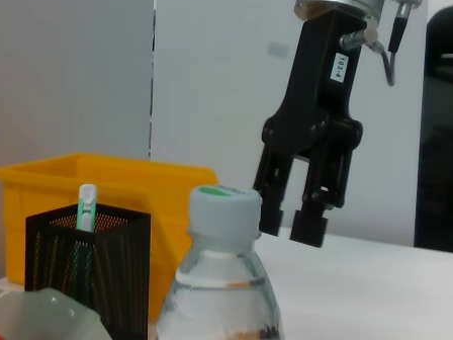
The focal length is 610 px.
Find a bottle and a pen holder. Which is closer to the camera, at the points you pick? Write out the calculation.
Bottle: at (220, 299), depth ≈ 25.7 cm
Pen holder: at (99, 268), depth ≈ 45.1 cm
Comparison: 25.7 < 45.1
Closer: bottle
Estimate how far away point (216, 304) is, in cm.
25.6
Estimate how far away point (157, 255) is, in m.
0.54
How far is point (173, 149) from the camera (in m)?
0.98
